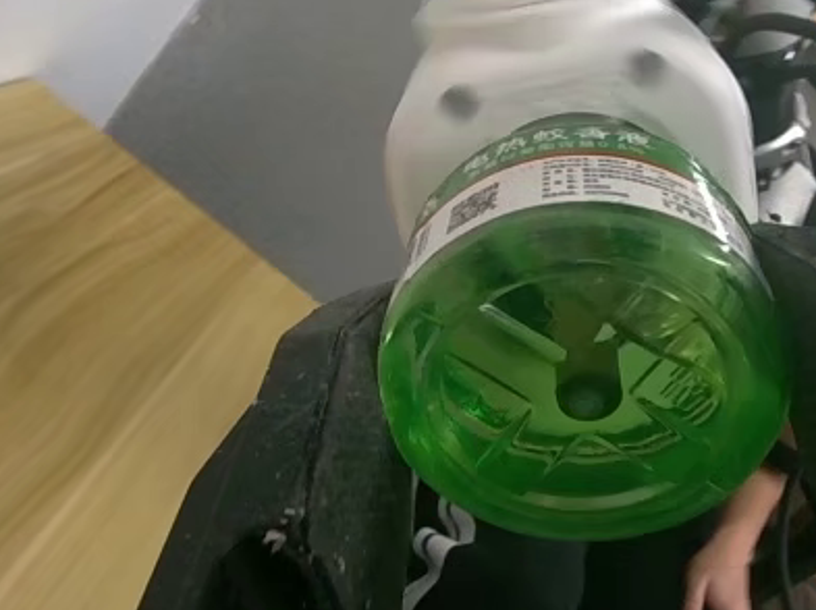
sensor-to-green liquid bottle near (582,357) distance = 8.4 centimetres
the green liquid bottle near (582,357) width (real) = 4.0 centimetres
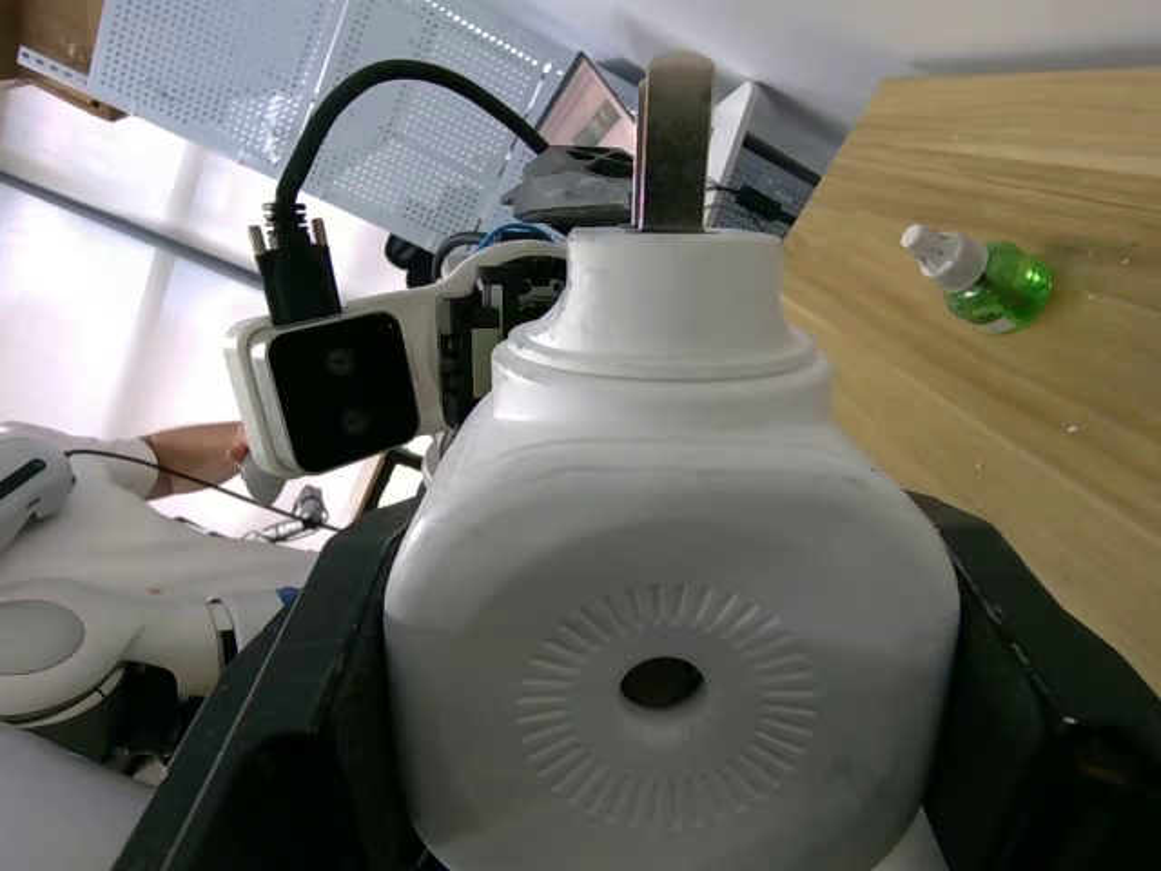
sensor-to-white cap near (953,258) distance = 38.3 centimetres
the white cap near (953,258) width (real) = 2.6 centimetres
